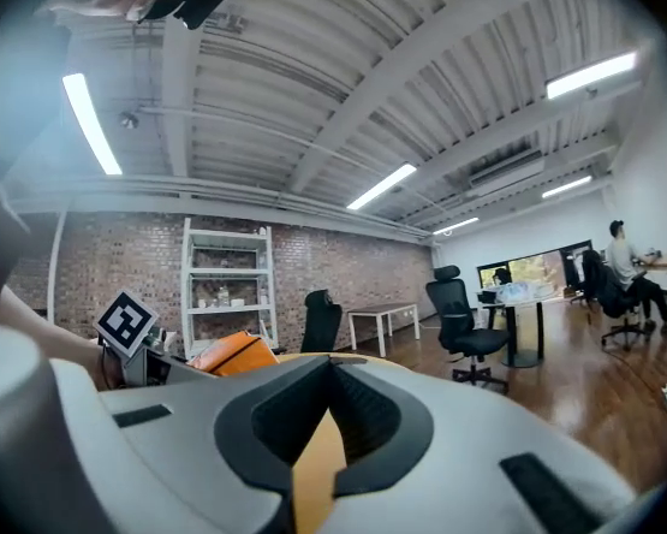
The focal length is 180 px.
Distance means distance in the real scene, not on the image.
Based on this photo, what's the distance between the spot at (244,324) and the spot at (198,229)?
1.5 metres
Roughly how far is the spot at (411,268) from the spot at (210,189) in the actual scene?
4.8 metres
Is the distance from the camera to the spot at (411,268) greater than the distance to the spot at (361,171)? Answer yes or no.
yes
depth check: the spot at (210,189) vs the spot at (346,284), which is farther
the spot at (346,284)
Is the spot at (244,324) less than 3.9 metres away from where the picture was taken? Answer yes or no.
yes
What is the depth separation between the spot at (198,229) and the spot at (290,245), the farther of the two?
0.7 metres
